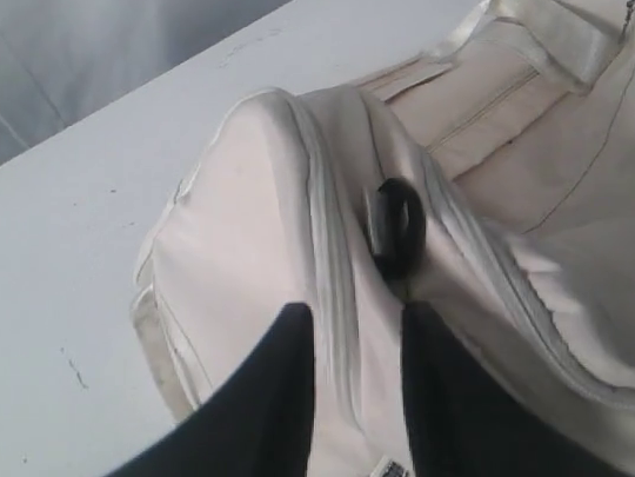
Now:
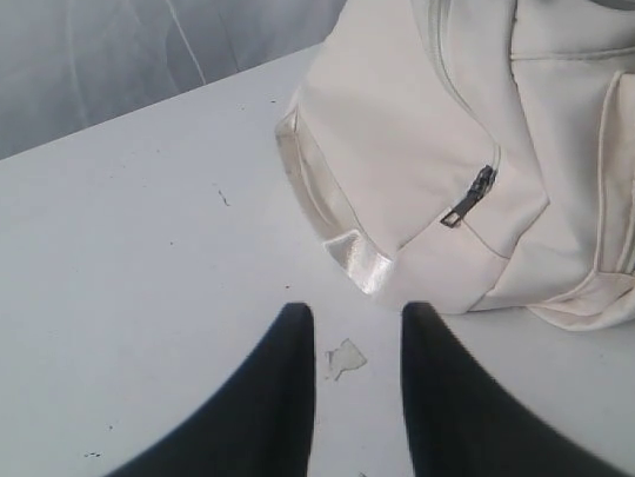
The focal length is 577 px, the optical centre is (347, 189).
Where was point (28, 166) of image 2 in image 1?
out of view
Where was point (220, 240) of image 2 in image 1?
[87, 461]
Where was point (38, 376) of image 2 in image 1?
out of view
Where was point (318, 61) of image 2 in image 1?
[173, 232]
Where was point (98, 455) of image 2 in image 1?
out of view
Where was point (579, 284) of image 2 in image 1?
out of view
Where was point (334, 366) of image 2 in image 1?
out of view
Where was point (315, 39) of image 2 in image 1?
[146, 58]
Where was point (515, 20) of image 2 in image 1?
hidden
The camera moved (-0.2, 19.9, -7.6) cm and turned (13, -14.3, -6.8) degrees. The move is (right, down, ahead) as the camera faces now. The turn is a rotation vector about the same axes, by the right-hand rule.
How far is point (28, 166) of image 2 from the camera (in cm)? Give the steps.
Same point in image 1: out of view, so can't triangulate
Depth: about 62.1 cm
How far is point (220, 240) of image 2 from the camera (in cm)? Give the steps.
Same point in image 1: (87, 461)
Lens distortion: small
Without the rotation = (87, 461) rotated by (-13, 14.3, 6.8) degrees = (185, 581)
Shift in y = 581 - 240 = 341 px
Pixels from centre = 581 - 189 = 392 px
Depth = (focal length * move down - pixels from centre * move ahead) / shift = (577 * 19.9 - 392 * (-7.6)) / 341 = (11482.3 - (-2979.2)) / 341 = 14461.5 / 341 = 42.4 cm
